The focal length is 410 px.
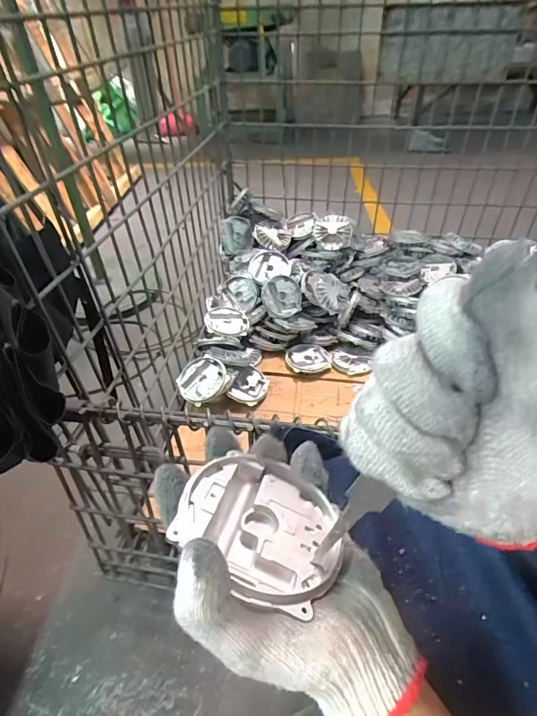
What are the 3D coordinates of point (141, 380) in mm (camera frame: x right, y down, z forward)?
(-240, 42, 779)

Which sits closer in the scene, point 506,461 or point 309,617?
point 506,461

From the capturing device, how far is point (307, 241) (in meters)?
1.236

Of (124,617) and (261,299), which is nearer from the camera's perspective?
(124,617)

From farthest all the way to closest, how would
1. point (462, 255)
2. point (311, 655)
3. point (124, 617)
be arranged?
point (462, 255) → point (124, 617) → point (311, 655)

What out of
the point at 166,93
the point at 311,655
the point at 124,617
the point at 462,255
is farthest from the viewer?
the point at 462,255

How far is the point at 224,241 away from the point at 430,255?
23.69 inches

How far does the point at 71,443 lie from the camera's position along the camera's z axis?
544mm

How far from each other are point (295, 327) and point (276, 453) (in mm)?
733

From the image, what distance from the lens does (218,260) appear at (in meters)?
1.219

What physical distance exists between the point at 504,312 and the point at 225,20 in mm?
1629

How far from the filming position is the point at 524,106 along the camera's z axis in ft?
3.393

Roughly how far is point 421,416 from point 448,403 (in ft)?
0.045

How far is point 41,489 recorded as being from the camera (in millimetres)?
886

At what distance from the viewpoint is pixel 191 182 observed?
1.000 meters

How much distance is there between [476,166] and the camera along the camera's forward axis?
44.16 inches

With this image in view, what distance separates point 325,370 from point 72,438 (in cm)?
61.5

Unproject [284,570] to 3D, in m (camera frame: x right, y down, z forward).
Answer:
(0.009, 0.128, 0.248)

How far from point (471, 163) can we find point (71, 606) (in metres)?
1.401

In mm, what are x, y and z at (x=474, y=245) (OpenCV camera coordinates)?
(577, -316, 1157)

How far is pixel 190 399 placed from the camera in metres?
0.907

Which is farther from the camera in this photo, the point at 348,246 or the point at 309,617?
the point at 348,246

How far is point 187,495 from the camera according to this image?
0.266 metres
